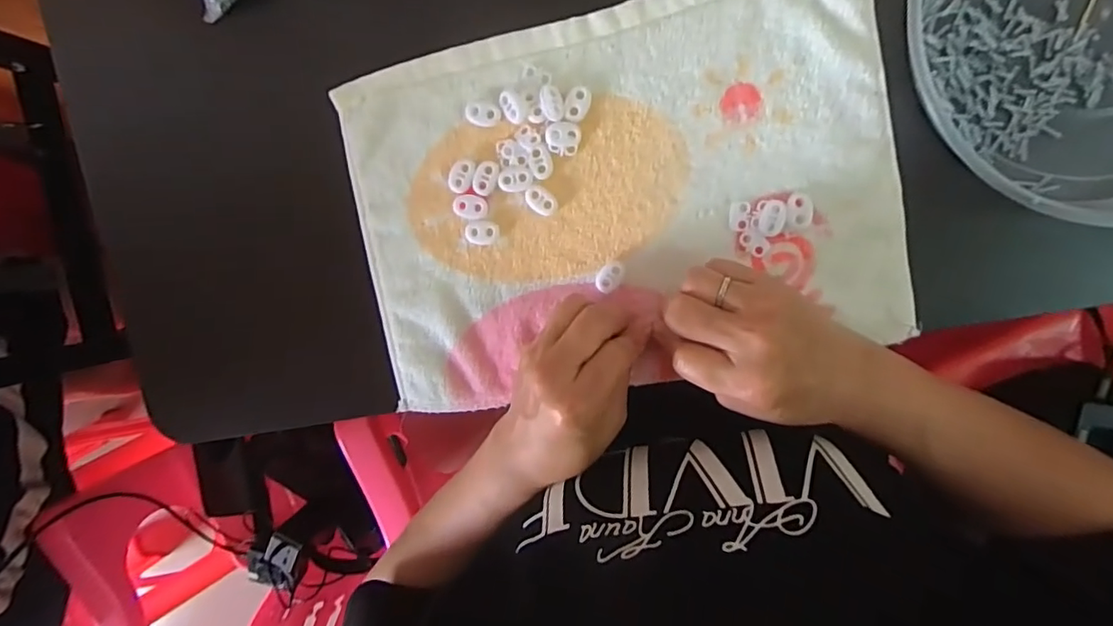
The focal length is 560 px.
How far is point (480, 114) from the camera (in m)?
0.352
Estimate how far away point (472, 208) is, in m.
0.361
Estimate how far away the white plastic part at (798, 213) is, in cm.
34.0
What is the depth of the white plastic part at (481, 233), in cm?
36.5
